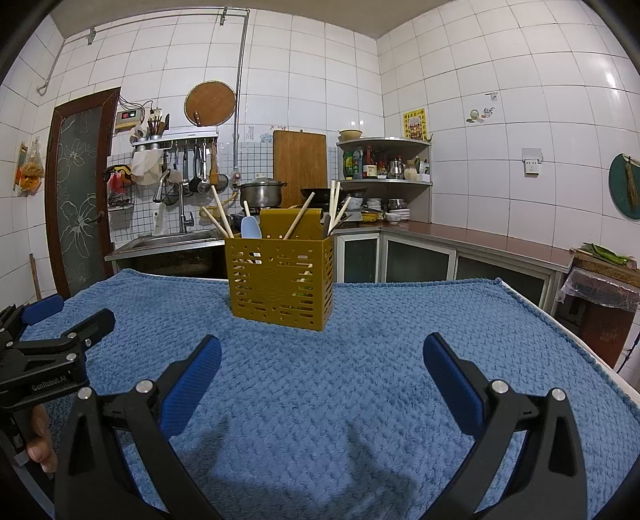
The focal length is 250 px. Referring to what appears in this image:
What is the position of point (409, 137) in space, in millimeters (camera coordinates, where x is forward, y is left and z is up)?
(1791, -747, 1057)

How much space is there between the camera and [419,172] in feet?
5.446

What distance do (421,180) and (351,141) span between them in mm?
610

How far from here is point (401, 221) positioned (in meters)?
1.817

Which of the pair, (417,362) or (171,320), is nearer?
(417,362)

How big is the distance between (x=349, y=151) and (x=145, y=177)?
1.511 metres

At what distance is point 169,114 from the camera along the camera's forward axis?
1.204 metres

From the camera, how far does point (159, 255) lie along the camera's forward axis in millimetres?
999

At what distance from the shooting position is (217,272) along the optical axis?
1.182m

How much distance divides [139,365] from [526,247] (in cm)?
142.1

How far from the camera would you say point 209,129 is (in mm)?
1341

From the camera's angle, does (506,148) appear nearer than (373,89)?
Yes

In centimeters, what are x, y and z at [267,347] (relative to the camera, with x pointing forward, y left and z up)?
(29.8, 6.8, -10.8)

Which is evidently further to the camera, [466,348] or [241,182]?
[241,182]

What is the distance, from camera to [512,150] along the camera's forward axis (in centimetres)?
105.1

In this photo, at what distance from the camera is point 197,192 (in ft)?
4.626

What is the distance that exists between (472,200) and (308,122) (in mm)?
1334
